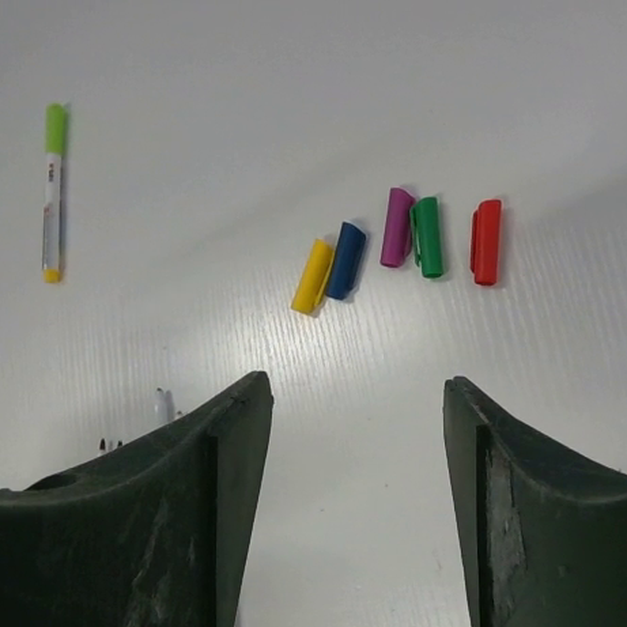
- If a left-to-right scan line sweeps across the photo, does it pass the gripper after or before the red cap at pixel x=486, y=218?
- Before.
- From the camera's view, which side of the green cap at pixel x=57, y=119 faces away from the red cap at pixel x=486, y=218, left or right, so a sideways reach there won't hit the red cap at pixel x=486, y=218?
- Left.
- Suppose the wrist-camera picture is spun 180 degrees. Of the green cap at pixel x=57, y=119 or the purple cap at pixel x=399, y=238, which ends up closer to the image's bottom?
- The green cap.
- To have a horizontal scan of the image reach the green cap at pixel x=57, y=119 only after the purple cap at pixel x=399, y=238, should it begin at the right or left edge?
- Right.
